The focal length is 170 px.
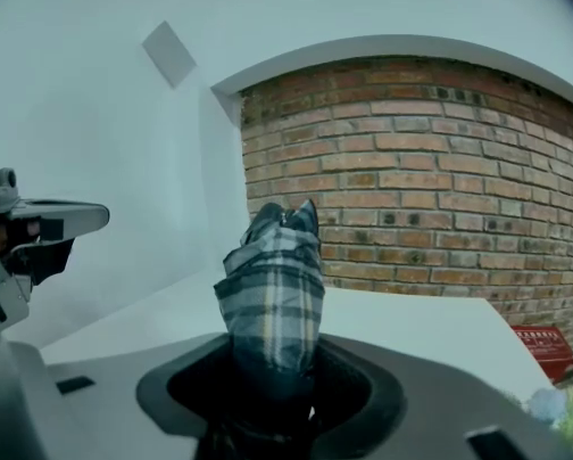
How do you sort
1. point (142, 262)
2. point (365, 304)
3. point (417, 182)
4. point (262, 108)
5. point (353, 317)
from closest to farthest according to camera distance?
point (353, 317) → point (365, 304) → point (142, 262) → point (417, 182) → point (262, 108)

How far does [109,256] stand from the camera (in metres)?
0.331

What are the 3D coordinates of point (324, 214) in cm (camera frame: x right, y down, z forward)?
(13.1, -5.3, 58.9)

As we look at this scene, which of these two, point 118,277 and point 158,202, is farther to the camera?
point 158,202

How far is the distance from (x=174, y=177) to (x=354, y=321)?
0.691 meters

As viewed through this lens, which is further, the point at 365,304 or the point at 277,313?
the point at 365,304

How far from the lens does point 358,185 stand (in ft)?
1.760

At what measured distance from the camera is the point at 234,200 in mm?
639

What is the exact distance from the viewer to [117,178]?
0.359m

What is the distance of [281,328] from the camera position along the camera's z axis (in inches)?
3.07

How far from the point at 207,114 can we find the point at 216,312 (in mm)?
621

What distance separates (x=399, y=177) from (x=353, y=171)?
0.147 m

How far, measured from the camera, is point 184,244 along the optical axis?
22.41 inches

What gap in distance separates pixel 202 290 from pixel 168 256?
0.234 m

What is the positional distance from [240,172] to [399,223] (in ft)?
1.974

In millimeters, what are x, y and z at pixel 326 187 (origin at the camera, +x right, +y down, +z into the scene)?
(136, -143, 573)

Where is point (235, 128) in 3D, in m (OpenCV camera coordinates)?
(-0.196, -0.421, 0.637)

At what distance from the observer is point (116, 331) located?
206mm

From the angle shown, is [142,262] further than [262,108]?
No

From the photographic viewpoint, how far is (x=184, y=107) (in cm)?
48.3

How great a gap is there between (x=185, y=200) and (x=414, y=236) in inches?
30.14

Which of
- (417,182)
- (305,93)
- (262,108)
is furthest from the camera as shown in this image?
(262,108)

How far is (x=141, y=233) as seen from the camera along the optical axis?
42.9 cm
